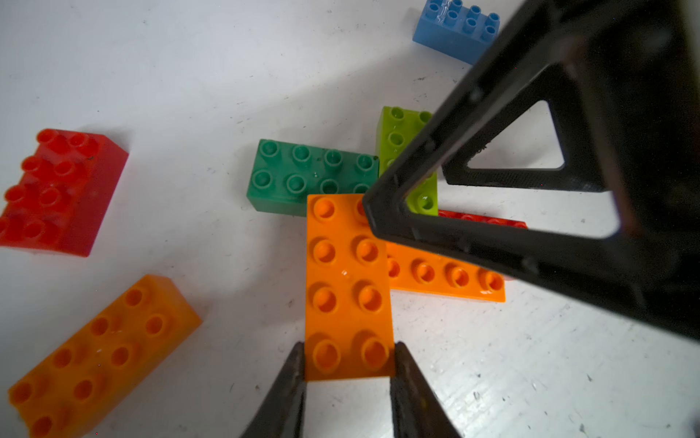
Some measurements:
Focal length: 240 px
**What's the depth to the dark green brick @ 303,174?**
About 129 mm.

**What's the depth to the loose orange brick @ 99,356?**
About 107 mm.

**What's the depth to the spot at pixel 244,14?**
About 207 mm.

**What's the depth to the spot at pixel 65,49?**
About 180 mm.

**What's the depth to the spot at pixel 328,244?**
About 96 mm.

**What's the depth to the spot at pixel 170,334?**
About 114 mm.

